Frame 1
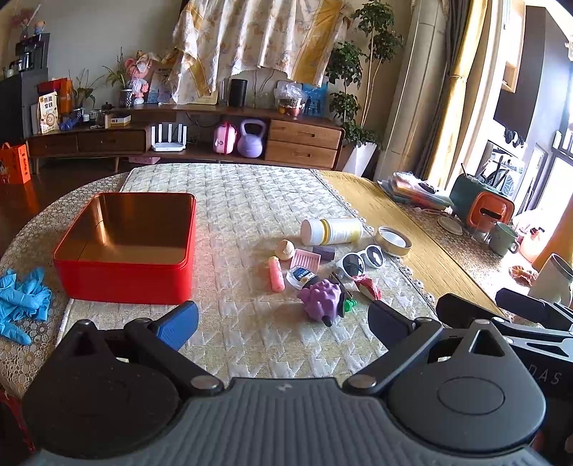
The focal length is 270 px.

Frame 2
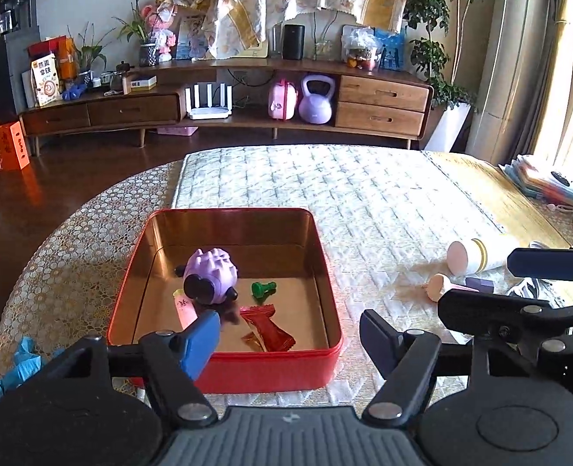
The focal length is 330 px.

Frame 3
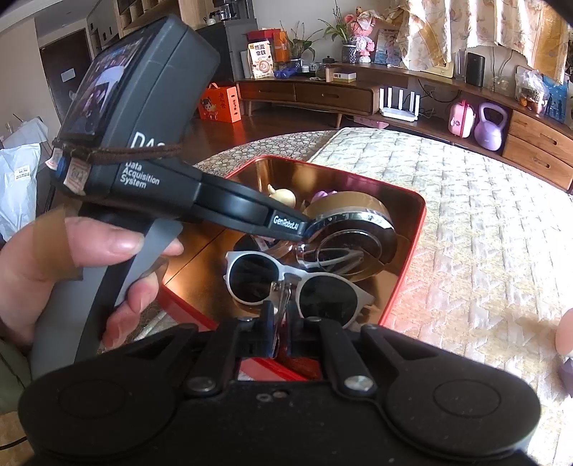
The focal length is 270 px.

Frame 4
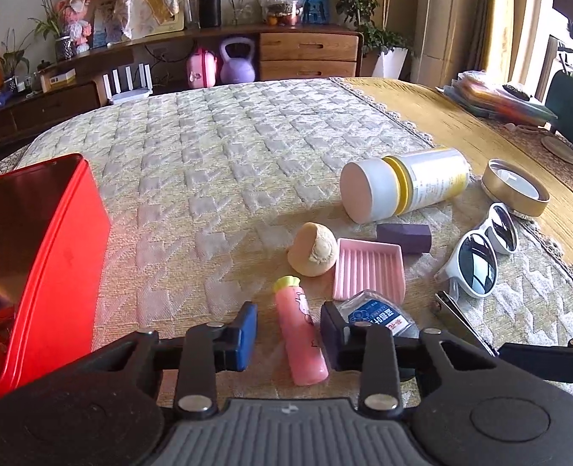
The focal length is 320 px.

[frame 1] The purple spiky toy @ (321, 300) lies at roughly 305 mm from the camera.
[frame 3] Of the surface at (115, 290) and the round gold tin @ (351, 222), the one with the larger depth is the round gold tin @ (351, 222).
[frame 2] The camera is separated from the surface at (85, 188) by 1406 mm.
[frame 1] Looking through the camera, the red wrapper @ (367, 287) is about 368 mm away.
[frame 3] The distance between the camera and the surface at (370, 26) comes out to 1249 mm.
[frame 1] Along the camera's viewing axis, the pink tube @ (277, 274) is 366 mm out.
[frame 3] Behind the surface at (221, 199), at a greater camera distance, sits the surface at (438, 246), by 131 mm.
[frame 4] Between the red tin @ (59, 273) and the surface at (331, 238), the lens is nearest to the red tin @ (59, 273).
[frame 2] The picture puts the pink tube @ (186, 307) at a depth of 292 mm.
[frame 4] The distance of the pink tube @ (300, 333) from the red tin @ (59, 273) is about 125 mm.
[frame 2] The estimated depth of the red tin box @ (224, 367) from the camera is 219 mm.
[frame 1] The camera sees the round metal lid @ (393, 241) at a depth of 490 mm.
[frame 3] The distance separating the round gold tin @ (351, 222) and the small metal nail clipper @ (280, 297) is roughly 71 mm.
